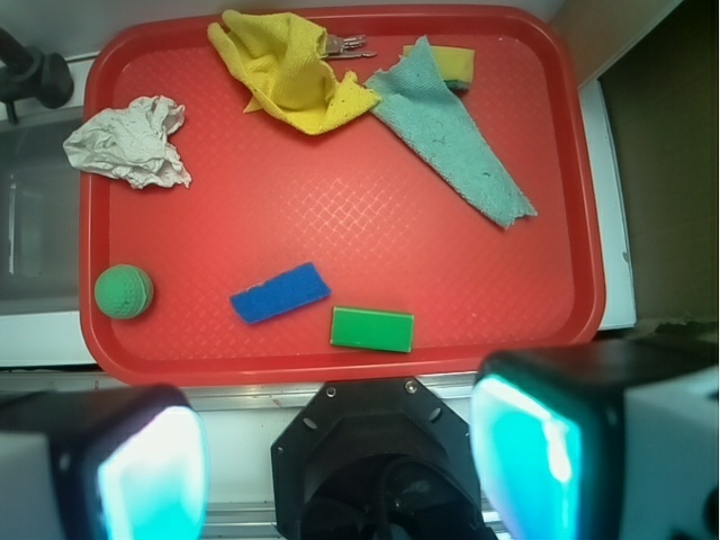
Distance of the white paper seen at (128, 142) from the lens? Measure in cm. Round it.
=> 33
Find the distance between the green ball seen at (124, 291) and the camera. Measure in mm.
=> 303
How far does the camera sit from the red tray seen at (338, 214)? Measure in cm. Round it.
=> 34
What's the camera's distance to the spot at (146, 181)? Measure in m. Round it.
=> 0.33
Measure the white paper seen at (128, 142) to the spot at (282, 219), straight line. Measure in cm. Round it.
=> 16
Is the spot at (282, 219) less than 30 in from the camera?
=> Yes
